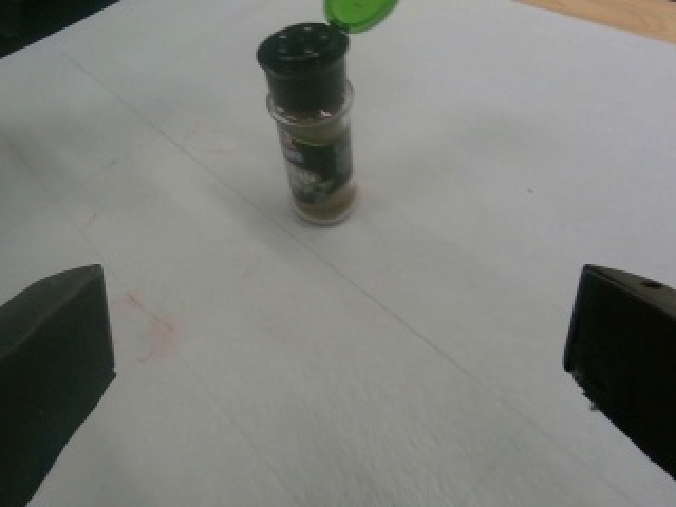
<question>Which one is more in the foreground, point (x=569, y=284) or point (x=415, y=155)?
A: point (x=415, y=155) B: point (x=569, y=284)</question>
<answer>B</answer>
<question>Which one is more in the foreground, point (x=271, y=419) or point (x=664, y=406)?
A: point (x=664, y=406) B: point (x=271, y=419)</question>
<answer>A</answer>
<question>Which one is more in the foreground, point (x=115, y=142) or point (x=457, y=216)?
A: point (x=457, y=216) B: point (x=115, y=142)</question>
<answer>A</answer>
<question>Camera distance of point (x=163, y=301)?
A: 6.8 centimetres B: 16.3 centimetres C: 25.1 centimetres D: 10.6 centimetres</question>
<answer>C</answer>
